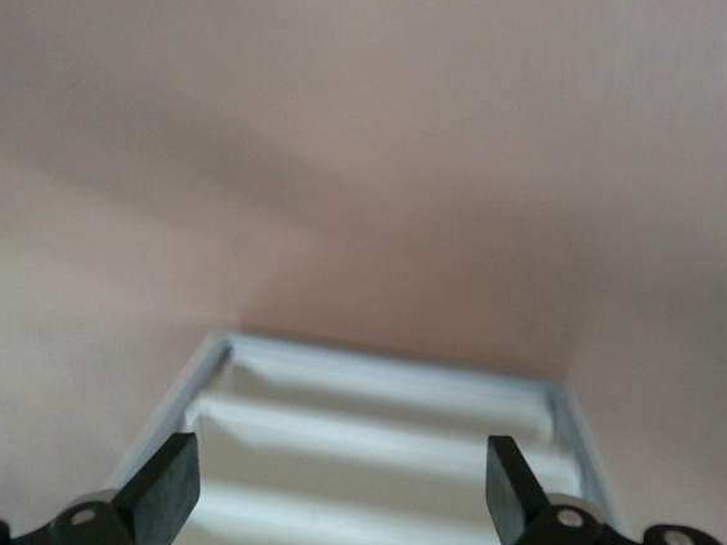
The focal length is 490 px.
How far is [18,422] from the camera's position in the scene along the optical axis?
49.3 centimetres

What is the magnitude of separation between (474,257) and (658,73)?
154mm

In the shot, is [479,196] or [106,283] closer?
[479,196]

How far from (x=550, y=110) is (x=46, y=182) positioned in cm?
35.8

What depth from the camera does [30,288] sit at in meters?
0.41

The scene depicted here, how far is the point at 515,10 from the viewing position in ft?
0.90

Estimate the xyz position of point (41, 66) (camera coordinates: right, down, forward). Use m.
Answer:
(-0.213, -0.136, 0.327)

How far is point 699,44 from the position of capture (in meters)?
0.27

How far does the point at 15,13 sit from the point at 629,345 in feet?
1.55

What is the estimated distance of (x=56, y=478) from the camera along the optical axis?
1.724 ft

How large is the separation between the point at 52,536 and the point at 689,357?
1.309 feet

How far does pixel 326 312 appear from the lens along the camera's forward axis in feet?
1.26

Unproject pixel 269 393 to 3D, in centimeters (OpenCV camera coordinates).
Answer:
(-7.3, 9.5, 38.3)

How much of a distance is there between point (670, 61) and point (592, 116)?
0.05 m

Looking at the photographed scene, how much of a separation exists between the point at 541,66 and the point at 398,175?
10.7 centimetres

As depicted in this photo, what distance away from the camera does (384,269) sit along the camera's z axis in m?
0.36

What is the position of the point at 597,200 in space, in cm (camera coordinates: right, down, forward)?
(15.2, -4.7, 31.5)

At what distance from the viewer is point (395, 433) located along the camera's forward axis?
315 millimetres

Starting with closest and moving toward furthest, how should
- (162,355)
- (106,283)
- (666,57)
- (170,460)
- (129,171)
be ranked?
(170,460)
(666,57)
(129,171)
(106,283)
(162,355)

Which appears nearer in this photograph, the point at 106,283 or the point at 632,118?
the point at 632,118

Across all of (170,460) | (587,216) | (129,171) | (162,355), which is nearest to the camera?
(170,460)

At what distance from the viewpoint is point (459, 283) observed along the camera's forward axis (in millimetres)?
356

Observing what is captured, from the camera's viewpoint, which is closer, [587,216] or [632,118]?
[632,118]
